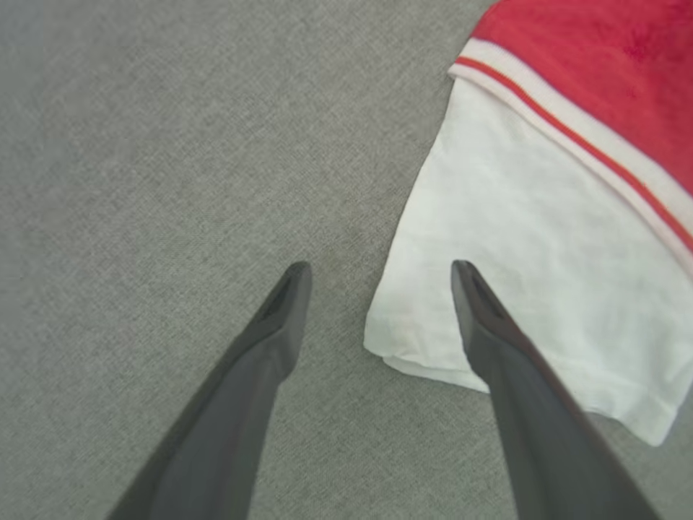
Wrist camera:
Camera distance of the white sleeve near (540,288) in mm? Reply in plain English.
Its depth is about 139 mm.

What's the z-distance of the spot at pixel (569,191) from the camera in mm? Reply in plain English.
About 134 mm from the camera.

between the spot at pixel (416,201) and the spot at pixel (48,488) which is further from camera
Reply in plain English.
That's the spot at pixel (48,488).

